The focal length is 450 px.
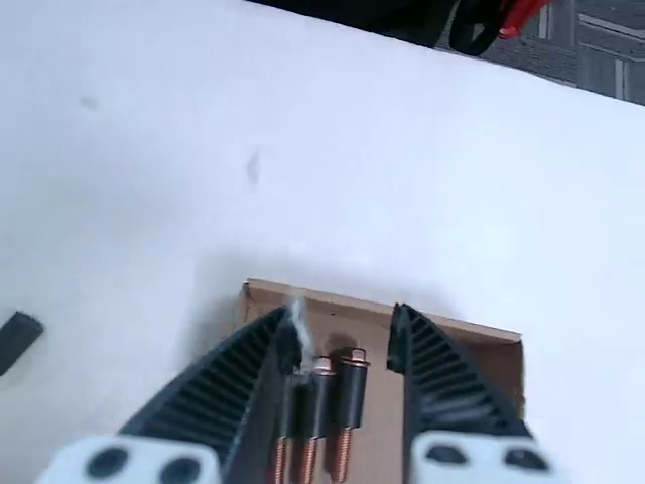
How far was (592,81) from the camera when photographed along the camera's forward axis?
1.197 m

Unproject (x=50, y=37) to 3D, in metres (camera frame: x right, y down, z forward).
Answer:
(-0.182, -0.132, 0.293)

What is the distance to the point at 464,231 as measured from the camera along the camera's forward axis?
30.4cm

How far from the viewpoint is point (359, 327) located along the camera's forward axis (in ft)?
0.925

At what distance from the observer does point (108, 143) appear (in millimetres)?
285

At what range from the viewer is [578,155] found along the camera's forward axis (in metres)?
0.327

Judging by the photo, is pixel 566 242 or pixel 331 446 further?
pixel 566 242

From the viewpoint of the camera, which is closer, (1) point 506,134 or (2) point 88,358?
(2) point 88,358

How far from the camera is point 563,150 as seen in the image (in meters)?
0.326

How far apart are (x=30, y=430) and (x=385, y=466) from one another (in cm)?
20.0

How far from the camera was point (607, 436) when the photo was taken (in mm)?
290

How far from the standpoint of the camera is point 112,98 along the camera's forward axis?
29.1 cm

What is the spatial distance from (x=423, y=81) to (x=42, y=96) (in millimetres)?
250

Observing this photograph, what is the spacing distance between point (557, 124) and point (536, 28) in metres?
1.073

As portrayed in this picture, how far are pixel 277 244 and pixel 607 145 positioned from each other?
249mm

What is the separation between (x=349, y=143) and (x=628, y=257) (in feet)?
0.686

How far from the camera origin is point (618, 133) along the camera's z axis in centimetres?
33.5

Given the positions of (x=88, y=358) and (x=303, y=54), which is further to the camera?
(x=303, y=54)

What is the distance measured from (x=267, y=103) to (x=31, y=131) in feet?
0.478

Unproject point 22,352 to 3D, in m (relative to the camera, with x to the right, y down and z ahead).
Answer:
(-0.171, 0.061, 0.251)

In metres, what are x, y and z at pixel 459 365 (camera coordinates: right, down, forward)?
(0.027, 0.027, 0.099)
